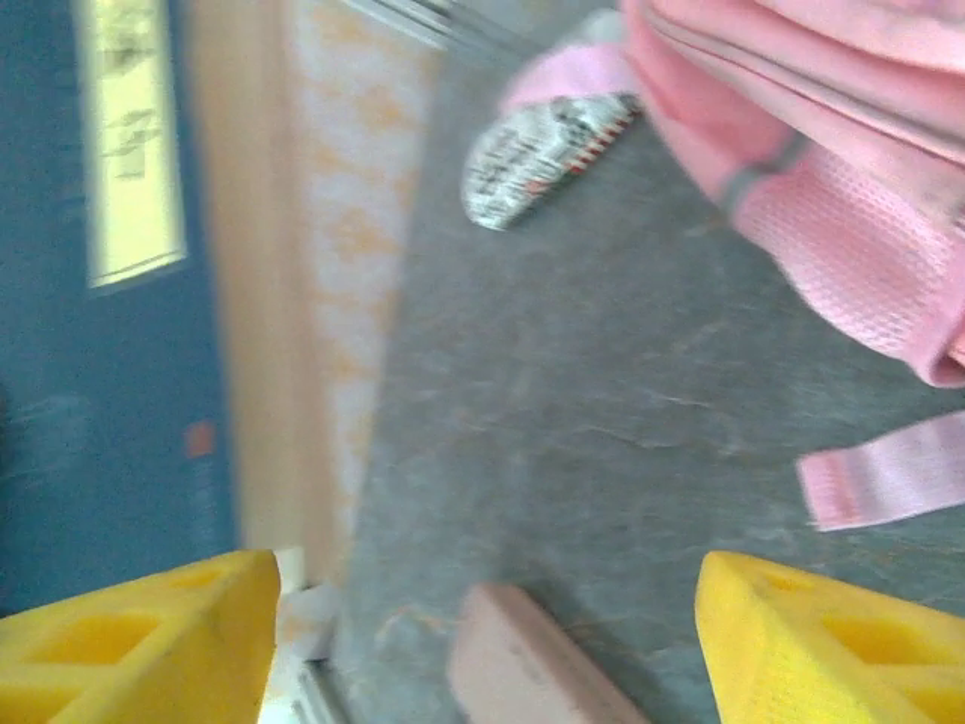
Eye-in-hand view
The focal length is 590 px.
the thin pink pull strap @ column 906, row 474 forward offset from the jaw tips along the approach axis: 8.0 centimetres
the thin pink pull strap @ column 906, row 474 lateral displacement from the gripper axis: right by 13.1 centimetres
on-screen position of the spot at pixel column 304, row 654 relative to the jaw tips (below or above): below
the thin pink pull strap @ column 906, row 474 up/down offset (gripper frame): down by 4.1 centimetres
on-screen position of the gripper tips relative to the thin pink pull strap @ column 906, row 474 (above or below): below
